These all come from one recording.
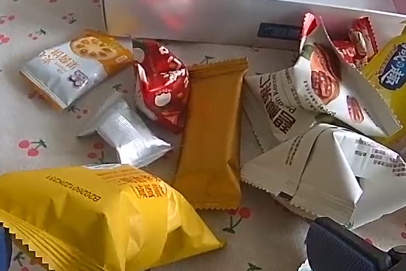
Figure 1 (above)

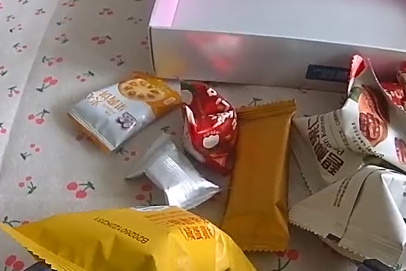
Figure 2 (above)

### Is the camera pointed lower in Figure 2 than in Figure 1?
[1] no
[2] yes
1

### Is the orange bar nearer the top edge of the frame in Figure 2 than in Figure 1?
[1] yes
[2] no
2

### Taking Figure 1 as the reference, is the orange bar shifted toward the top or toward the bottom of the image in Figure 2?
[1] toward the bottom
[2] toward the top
1

